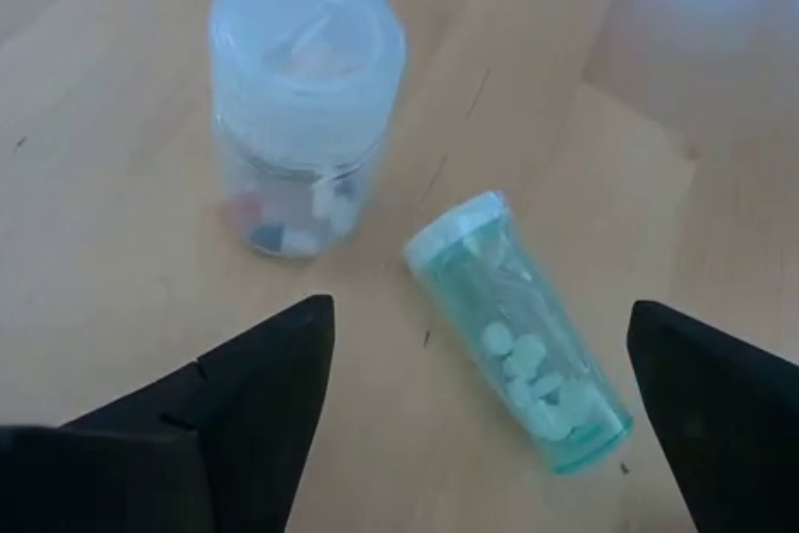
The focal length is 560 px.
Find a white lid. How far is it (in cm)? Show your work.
Location: (300, 105)
Edges: (211, 64), (403, 64)
Apparent size = 403 − 211 = 192 px
Physical size ≈ 3.1 cm
Distance from the camera = focal length × physical size ÷ apparent size = 560 × 3.1 ÷ 192 = 9.0 cm
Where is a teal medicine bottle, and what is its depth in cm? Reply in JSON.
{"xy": [518, 352], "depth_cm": 12.9}
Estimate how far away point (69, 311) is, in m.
0.12
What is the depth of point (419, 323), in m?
0.14
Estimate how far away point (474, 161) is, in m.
0.16
